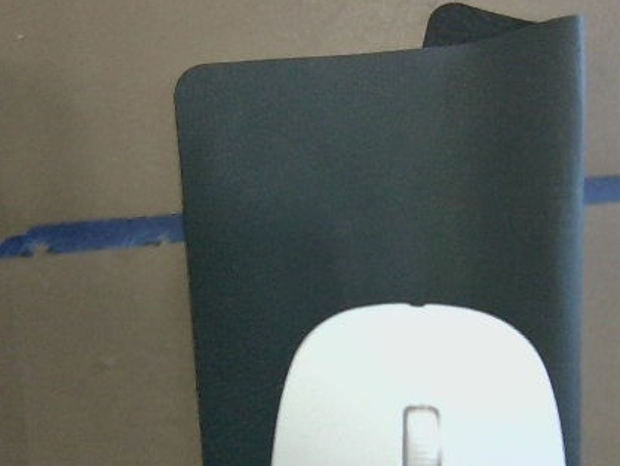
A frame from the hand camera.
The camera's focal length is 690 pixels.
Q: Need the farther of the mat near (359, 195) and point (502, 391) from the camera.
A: mat near (359, 195)
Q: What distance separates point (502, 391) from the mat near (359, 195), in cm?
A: 11.8
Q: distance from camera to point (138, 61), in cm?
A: 24.4
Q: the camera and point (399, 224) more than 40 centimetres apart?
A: No
